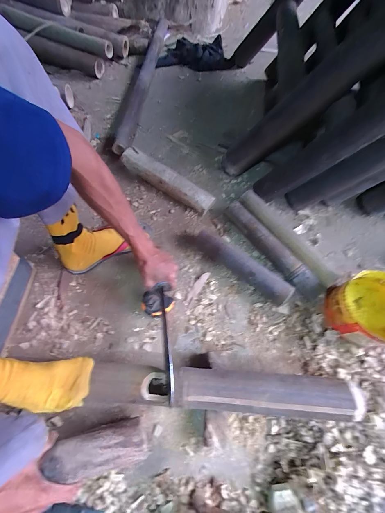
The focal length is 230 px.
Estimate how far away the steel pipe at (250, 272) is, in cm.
58.2
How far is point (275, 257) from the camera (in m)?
0.573
